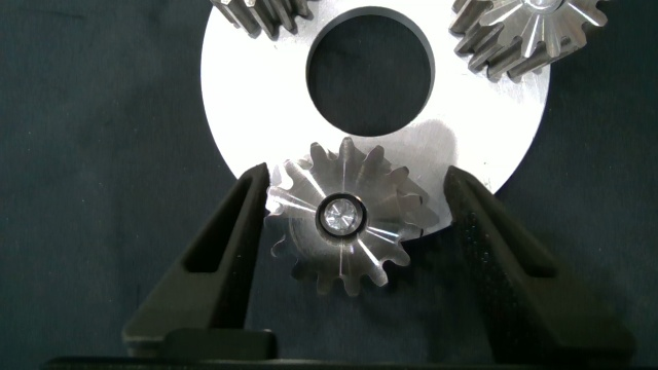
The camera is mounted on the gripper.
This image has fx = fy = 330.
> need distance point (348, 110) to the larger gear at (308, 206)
about 5.5 centimetres
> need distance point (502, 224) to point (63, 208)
about 18.0 centimetres
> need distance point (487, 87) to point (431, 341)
about 10.9 centimetres
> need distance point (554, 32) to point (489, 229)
about 6.3 centimetres
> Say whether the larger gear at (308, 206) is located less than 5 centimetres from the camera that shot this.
no
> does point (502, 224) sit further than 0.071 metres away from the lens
yes
